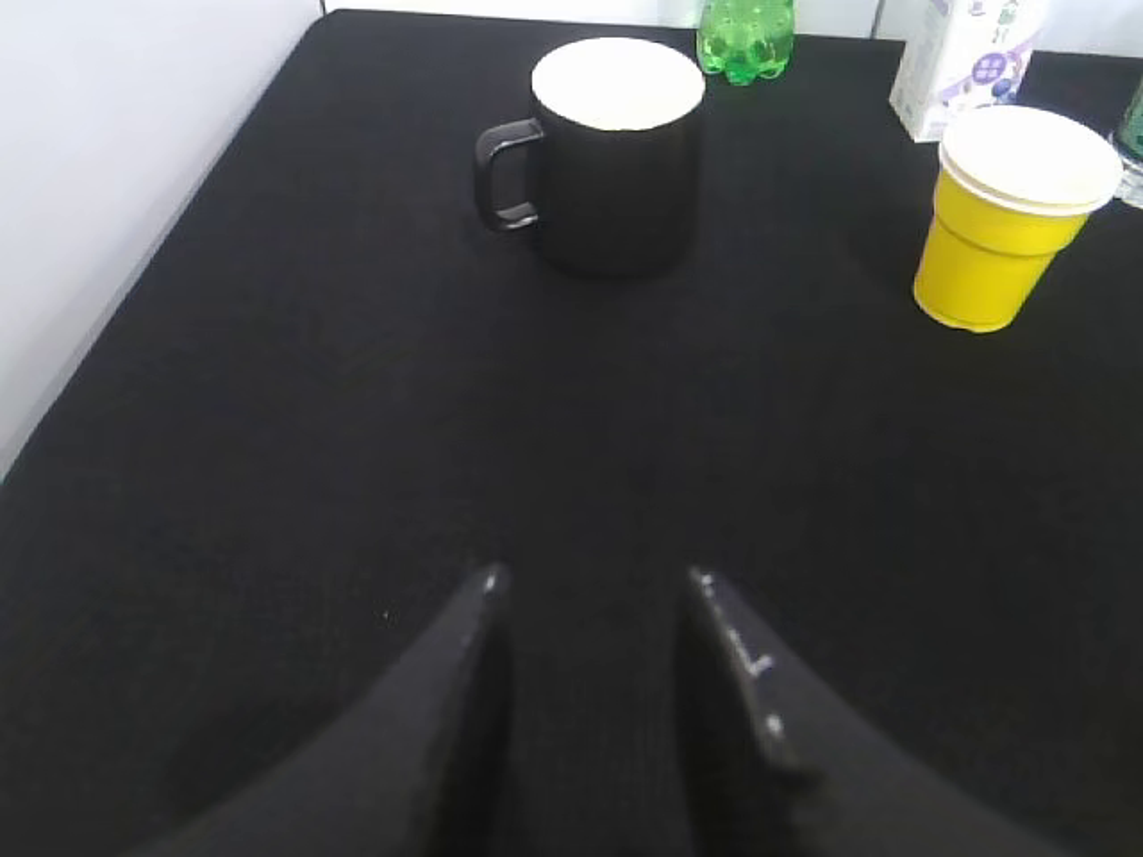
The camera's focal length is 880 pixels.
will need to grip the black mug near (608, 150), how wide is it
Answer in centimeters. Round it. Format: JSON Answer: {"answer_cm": 10}
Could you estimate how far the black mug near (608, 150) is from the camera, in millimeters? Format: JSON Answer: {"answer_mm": 385}
